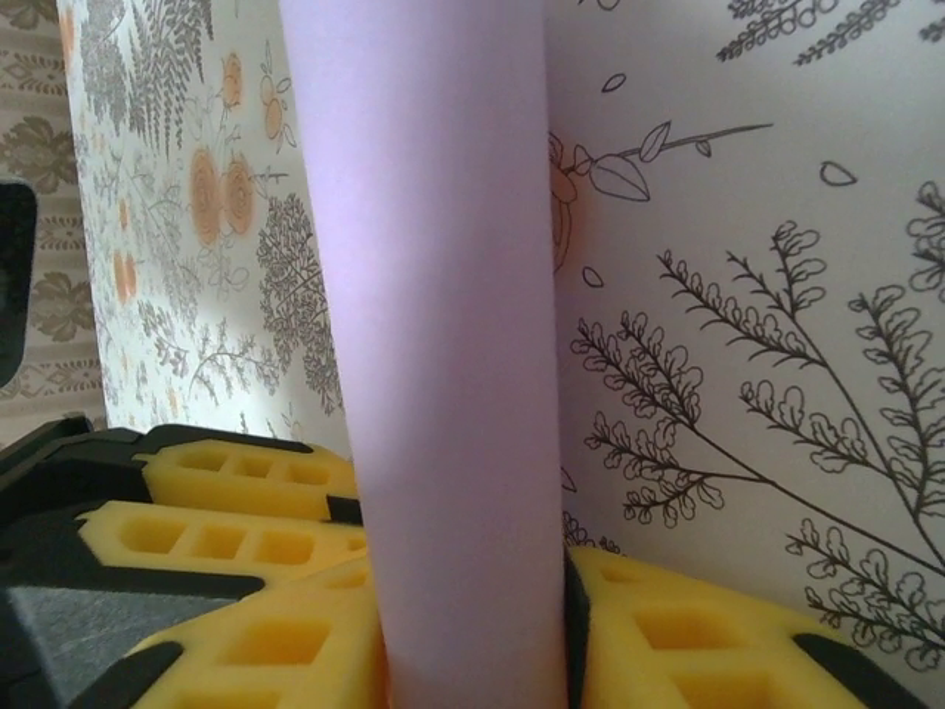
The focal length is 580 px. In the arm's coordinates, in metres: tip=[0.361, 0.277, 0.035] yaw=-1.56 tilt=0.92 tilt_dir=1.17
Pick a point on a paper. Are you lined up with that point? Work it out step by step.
Paper: at (421, 92)
Spot straight below the gripper: (571, 536)
Gap right in the image ≈ 0.022 m (measured parallel to the ground, though from here the point appears left of the landing spot)
Gap up in the image ≈ 0.064 m
Image right, in the arm's axes = (cos(yaw), sin(yaw)) = (cos(-1.56), sin(-1.56)) = (0.011, -1.000)
Image up, in the arm's axes = (-sin(yaw), cos(yaw)) = (1.000, 0.011)
Move = gap right · image right + gap up · image up = 0.022 · (0.011, -1.000) + 0.064 · (1.000, 0.011) = (0.064, -0.021) m
New position = tip + move = (0.361, 0.277) + (0.064, -0.021) = (0.425, 0.256) m
Length of the move = √(0.064² + (-0.021)²) = 0.067 m
Lined up (within 0.02 m)? 0.067 ≥ 0.02, so no
